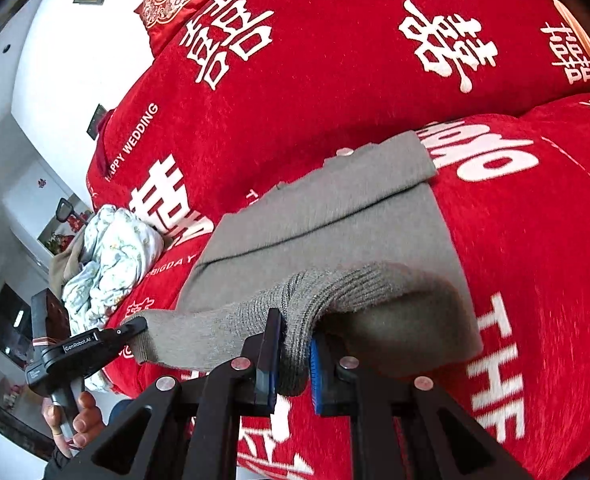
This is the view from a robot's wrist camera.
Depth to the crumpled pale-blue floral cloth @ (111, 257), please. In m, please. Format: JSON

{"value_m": 0.674}

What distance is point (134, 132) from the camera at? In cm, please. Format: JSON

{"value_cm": 61.8}

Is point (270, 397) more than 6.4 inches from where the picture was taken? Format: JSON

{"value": false}

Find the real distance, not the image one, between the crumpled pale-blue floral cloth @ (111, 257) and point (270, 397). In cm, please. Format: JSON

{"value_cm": 87.3}

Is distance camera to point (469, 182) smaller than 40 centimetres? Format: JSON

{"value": true}

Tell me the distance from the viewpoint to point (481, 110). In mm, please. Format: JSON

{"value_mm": 312}

